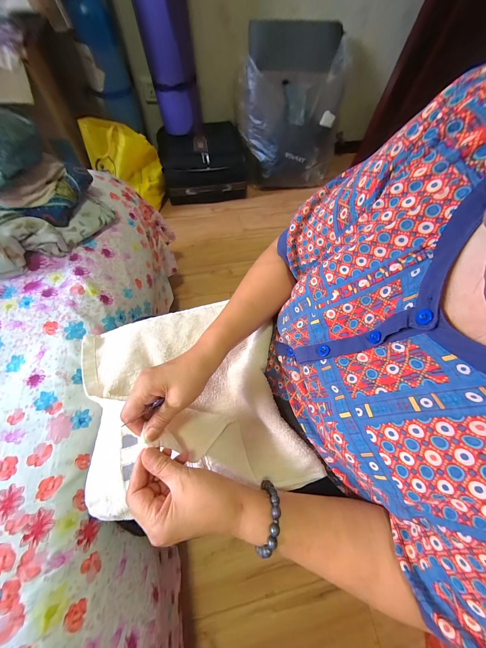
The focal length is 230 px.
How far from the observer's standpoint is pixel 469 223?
0.165 meters

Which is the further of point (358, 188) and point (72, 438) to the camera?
point (72, 438)

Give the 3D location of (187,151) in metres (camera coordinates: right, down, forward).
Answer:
(-0.295, -0.908, 1.205)

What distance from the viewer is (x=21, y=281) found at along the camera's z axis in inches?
17.82

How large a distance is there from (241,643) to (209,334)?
0.842 meters

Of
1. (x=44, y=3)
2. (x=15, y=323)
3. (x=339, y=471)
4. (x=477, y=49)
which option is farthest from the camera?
(x=477, y=49)

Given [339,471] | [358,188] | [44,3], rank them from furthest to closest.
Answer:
[44,3]
[339,471]
[358,188]

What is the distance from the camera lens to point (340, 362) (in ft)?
0.783

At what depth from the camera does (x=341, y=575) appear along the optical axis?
0.737 feet

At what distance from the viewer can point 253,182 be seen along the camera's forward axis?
1.297m

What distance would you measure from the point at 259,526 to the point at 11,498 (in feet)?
1.128

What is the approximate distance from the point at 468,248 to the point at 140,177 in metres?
1.461

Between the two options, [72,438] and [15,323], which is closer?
[72,438]

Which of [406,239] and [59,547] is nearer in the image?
[406,239]

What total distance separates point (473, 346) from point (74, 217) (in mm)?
685

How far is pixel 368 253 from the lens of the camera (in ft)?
0.736

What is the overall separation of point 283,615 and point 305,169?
5.841ft

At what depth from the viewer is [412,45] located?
2.840 feet

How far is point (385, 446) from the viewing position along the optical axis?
19.5 cm

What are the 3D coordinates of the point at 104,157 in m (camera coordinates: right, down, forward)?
(-0.645, -0.774, 1.063)

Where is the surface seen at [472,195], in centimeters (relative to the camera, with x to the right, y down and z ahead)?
(16.6, -9.3, 16.5)

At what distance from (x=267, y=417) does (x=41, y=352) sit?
40.4 centimetres

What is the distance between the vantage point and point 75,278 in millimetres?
467
